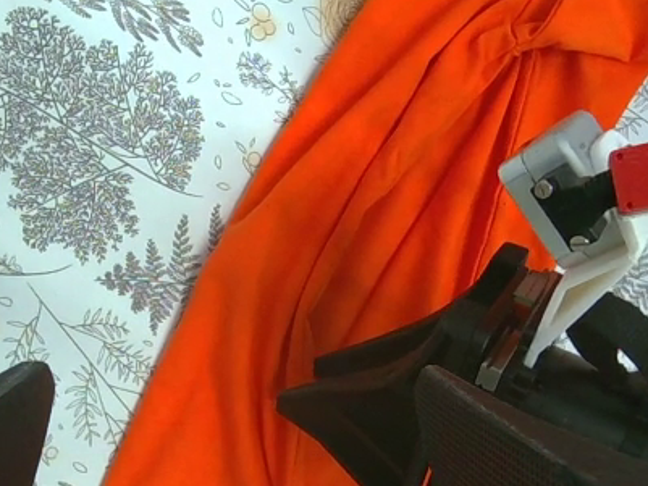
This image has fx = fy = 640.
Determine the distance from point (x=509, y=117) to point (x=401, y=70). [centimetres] I get 7.7 centimetres.
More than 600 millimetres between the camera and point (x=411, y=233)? no
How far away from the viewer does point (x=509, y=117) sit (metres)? About 0.380 metres from the camera.
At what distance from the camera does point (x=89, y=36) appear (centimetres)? I'd say 28.9 centimetres.
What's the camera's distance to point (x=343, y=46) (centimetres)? 33.4 centimetres, roughly.
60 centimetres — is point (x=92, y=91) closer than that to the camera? yes
